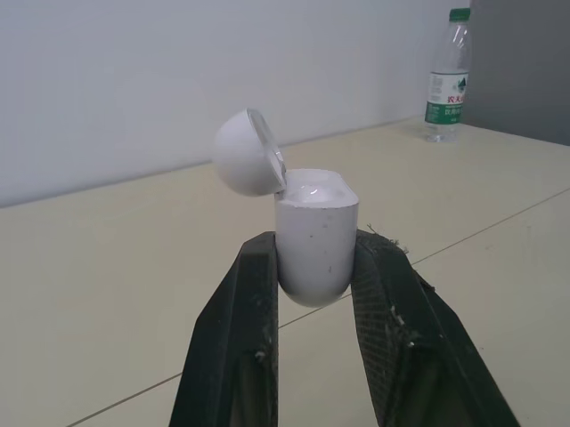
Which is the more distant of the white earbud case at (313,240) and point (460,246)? point (460,246)
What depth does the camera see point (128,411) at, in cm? 20.7 centimetres
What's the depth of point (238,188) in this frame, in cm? 8.5 centimetres
